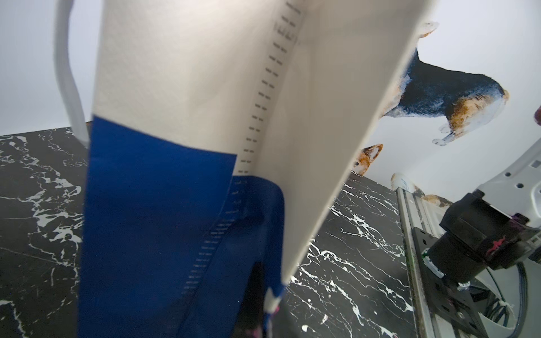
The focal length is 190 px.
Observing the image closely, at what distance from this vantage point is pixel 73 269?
0.666ft

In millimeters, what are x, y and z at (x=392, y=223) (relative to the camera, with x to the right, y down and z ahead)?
(300, 128, 443)

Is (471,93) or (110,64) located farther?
(471,93)

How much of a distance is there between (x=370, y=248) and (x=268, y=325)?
371mm

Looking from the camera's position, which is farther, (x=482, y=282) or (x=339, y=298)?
(x=482, y=282)

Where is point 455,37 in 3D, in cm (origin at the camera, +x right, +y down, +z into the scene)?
(46.1, -28.7, 45.3)

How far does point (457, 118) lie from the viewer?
1.623 feet

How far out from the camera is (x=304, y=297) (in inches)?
9.74

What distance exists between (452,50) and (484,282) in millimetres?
488

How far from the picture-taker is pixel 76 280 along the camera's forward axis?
19.6 cm

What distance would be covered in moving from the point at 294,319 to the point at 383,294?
1.028ft

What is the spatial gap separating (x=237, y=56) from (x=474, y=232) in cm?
40.8

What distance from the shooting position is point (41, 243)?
0.702 feet

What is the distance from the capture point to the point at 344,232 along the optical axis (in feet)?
1.22

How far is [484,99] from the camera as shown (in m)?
0.46

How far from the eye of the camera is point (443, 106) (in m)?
0.50

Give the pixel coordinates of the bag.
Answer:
[181,146]

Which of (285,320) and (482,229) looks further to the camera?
(482,229)
